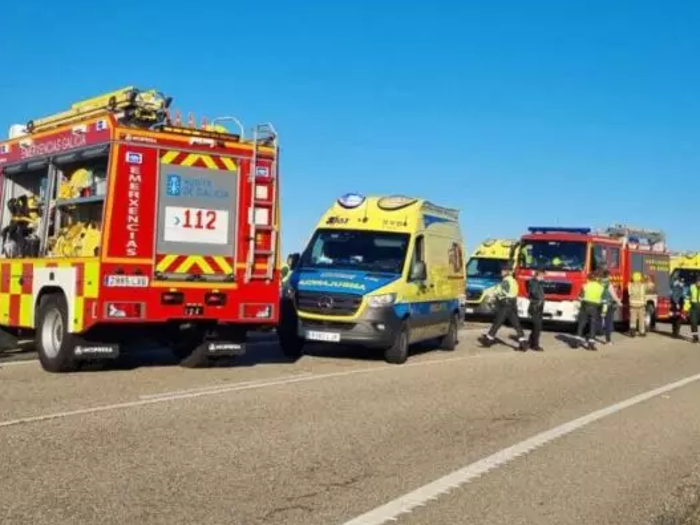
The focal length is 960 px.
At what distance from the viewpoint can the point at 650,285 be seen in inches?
1155

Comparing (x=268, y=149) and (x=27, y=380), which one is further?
(x=268, y=149)

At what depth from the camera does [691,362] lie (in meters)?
19.2

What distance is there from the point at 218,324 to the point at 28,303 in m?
2.70

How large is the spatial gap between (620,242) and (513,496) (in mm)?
22070

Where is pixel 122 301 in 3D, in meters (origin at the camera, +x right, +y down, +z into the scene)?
(-2.96, 0.50, 12.63)

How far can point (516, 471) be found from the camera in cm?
758

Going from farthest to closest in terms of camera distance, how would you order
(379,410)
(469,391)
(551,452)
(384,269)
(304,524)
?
1. (384,269)
2. (469,391)
3. (379,410)
4. (551,452)
5. (304,524)

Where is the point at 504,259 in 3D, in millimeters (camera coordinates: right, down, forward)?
(4859, -86, 30204)

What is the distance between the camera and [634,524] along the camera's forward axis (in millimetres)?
6181

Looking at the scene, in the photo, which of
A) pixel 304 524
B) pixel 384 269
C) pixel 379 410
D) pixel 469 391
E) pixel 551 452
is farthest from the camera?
pixel 384 269

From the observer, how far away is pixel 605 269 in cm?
2387

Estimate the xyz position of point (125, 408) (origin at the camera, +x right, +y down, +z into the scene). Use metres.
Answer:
(-2.25, 1.47, 9.78)

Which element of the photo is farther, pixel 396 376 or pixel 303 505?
pixel 396 376

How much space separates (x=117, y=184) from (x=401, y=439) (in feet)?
19.2

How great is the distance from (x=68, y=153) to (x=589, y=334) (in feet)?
49.6

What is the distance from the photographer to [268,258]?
14110mm

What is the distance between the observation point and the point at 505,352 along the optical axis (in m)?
19.0

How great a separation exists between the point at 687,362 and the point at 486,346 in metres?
4.05

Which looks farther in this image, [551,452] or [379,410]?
[379,410]

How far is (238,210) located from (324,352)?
4.58m

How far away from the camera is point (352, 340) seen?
15456 millimetres

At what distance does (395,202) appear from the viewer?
57.1 ft
